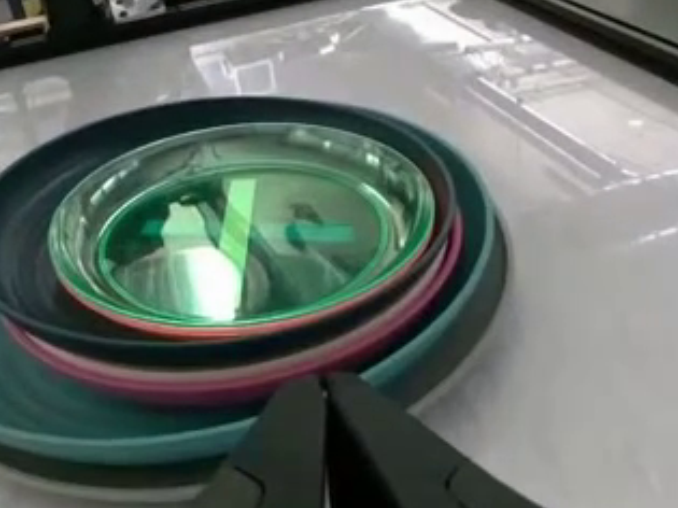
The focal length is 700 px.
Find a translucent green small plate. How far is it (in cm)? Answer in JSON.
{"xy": [242, 229], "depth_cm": 31.0}
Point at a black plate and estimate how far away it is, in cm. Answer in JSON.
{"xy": [7, 218], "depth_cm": 30.0}
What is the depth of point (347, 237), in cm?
29.0
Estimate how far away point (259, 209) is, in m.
0.32
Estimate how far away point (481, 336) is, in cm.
24.3
